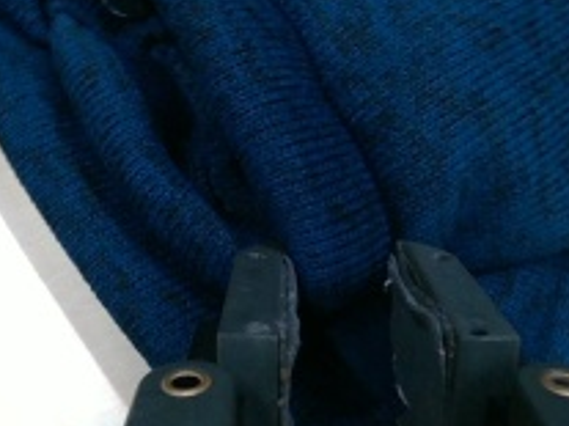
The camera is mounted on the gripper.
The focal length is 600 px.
1. Give me the range from the camera to the shirt at pixel (369, 75).
A) 35 mm
B) 121 mm
C) 65 mm
B
2. Give me the range from the camera to the spot at (166, 103).
A) 195 mm
B) 345 mm
C) 611 mm
D) 110 mm
D
3. Give me the range from the camera to the spot at (160, 39).
A) 118 mm
B) 199 mm
A
